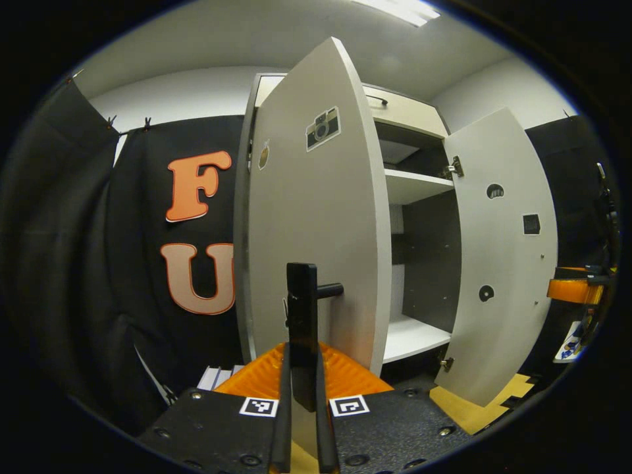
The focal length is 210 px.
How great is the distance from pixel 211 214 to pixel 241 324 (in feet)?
1.899

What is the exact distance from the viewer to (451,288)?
0.483 metres

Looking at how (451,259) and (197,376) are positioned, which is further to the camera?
(197,376)

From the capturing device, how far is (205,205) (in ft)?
2.417

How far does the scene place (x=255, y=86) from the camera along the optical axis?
0.374m

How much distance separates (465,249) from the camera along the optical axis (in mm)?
438

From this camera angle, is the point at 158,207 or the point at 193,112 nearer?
the point at 158,207

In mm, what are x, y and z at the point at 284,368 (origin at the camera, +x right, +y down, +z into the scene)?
(-16, 81, 93)

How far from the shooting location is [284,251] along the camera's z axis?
0.213 metres

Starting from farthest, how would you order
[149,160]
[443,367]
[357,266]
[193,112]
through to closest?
[193,112]
[149,160]
[443,367]
[357,266]

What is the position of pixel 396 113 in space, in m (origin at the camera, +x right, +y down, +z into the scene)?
(0.220, -0.371, 0.440)

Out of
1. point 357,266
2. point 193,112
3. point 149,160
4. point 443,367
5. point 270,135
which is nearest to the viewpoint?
point 357,266

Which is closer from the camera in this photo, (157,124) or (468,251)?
(468,251)

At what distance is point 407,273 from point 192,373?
1096 mm

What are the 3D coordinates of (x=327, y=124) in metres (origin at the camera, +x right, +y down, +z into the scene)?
(0.011, -0.109, 0.156)

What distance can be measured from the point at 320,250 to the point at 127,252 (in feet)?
2.811

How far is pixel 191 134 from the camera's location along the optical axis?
741 mm

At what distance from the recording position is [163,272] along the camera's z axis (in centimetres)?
66.8

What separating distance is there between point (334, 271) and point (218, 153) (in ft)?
2.852

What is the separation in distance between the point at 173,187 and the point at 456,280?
1.054 meters

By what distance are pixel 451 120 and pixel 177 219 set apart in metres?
1.149

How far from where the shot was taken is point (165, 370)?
57.6cm

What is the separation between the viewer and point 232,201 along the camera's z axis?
0.767 metres
